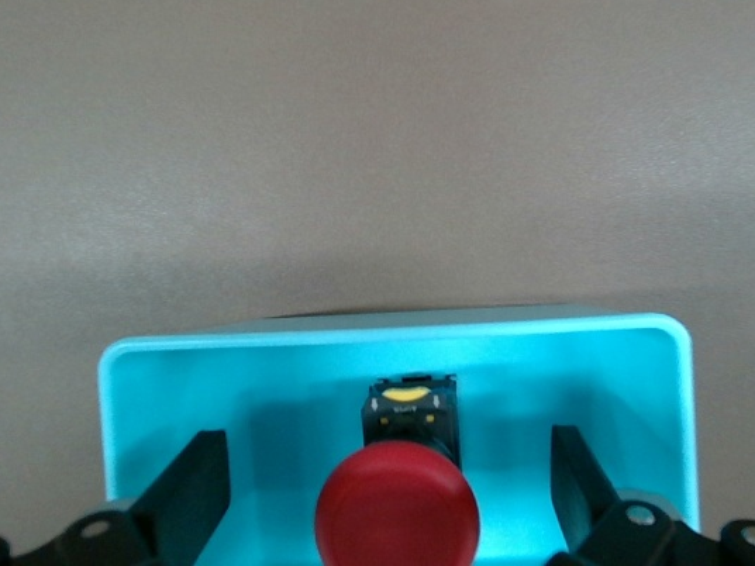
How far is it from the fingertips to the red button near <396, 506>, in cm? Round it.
5
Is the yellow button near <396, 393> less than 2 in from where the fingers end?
Yes
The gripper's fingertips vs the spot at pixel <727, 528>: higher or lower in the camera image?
Higher
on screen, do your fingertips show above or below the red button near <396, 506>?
Above
